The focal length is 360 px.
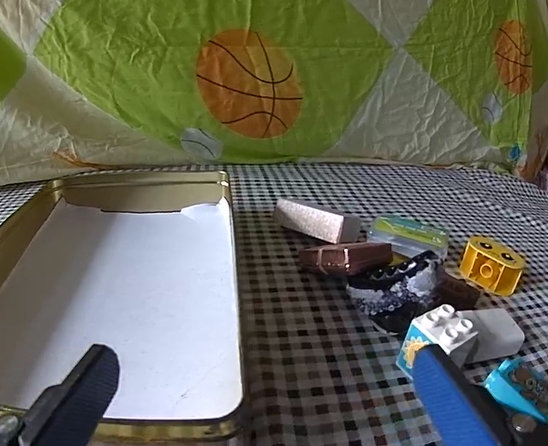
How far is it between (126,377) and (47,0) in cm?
46.8

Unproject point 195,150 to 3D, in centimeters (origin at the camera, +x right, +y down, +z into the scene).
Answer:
(-11.6, -10.8, 51.2)

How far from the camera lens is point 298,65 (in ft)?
1.55

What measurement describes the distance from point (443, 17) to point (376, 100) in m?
0.21

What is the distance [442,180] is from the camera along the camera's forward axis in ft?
1.80

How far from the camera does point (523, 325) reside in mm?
231

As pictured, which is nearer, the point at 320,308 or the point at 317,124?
the point at 320,308

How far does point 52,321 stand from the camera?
201 millimetres

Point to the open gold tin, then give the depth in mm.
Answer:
[159,421], 107 mm

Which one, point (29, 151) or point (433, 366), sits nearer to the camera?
point (433, 366)

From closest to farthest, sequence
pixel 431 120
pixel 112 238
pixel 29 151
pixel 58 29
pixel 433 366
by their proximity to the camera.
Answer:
pixel 433 366
pixel 112 238
pixel 58 29
pixel 29 151
pixel 431 120

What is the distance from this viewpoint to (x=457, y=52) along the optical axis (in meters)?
0.52

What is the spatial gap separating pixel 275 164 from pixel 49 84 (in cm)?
36.9

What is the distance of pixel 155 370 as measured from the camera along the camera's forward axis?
0.18m

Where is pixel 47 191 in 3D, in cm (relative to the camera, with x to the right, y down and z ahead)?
(-23.4, -3.6, 31.4)

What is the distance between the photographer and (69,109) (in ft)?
1.40

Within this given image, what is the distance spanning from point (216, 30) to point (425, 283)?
40.3 cm

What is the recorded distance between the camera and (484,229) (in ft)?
1.31
